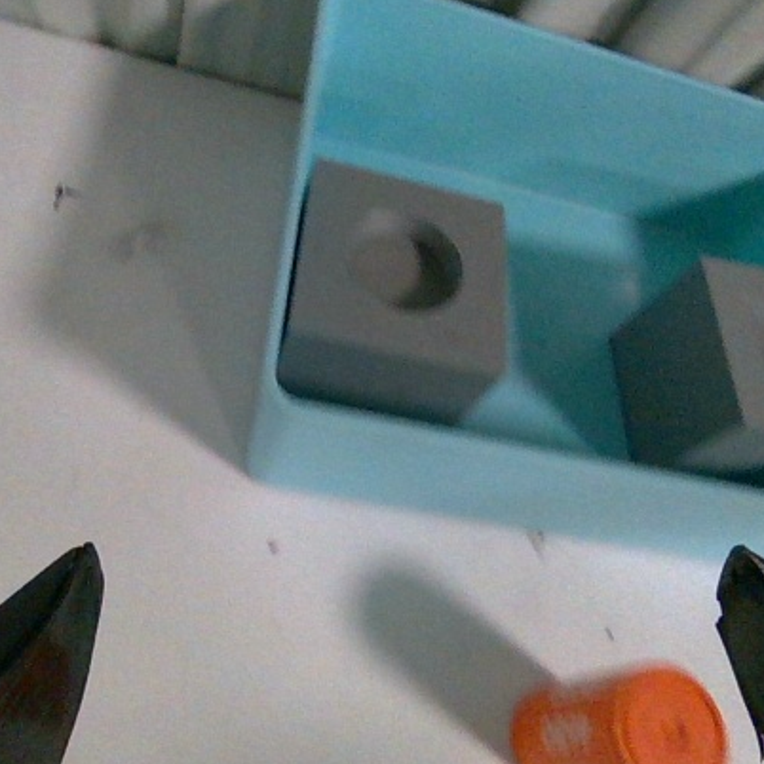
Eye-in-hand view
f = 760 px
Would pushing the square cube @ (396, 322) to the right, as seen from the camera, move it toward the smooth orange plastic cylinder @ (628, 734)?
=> yes
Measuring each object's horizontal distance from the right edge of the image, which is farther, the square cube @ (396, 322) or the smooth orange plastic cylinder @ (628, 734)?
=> the square cube
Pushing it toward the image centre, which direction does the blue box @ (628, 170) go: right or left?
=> left
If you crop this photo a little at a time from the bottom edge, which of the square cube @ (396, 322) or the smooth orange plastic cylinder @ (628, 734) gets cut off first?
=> the smooth orange plastic cylinder
